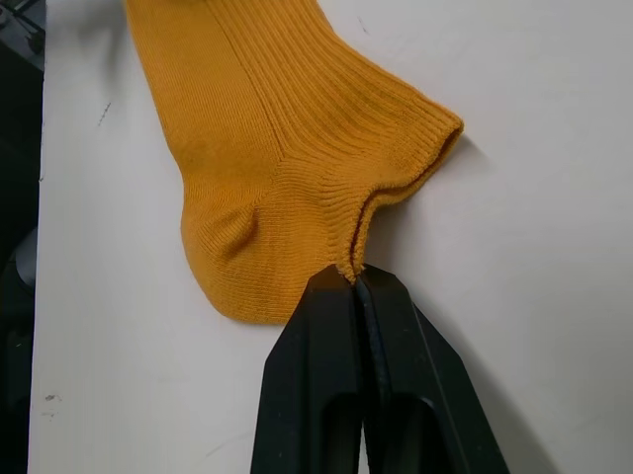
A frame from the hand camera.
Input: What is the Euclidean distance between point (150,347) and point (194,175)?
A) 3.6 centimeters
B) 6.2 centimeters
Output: B) 6.2 centimeters
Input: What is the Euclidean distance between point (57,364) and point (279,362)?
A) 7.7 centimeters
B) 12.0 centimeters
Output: B) 12.0 centimeters
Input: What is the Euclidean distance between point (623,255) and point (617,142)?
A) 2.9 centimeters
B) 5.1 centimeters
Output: A) 2.9 centimeters
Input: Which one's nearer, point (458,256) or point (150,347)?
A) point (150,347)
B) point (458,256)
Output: B) point (458,256)
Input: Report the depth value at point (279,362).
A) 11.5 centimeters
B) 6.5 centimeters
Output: B) 6.5 centimeters
